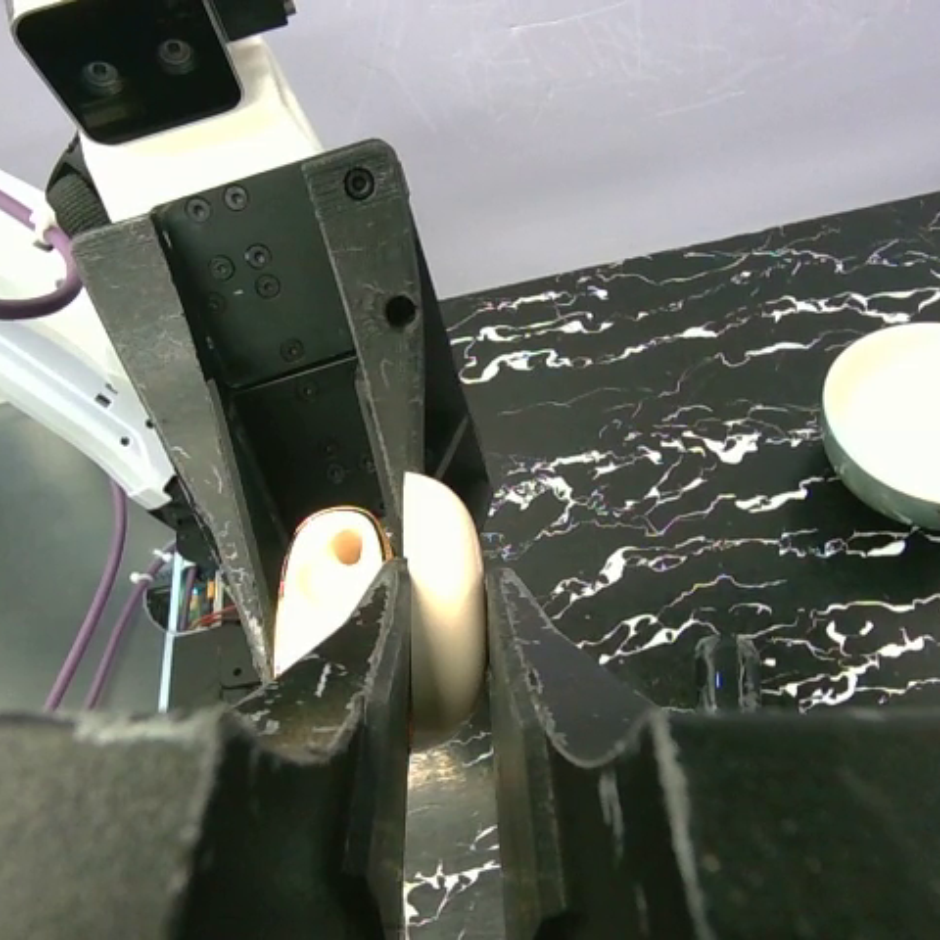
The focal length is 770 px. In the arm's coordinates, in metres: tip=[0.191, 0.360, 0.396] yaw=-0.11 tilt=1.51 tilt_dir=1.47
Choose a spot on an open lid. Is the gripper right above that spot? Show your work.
Open lid: at (445, 588)
Where the gripper would land: (562, 887)
Gap right in the picture ≈ 0.001 m
Gap up in the picture ≈ -0.009 m (as if seen from straight overhead; perspective puts the point's pixel above the landing spot)
Picture right, in the arm's axes = (cos(yaw), sin(yaw)) = (cos(-0.11), sin(-0.11)) = (0.994, -0.110)
Picture up, in the arm's axes = (-sin(yaw), cos(yaw)) = (0.110, 0.994)
Move = gap right * picture right + gap up * picture up = 0.001 * (0.994, -0.110) + (-0.009) * (0.110, 0.994) = (0.000, -0.009) m
Goal = tip + move = (0.191, 0.360) + (0.000, -0.009) = (0.191, 0.351) m
Distance to move = sqrt(0.000^2 + (-0.009)^2) = 0.009 m
Lined up (within 0.02 m)? 0.009 < 0.02, so yes
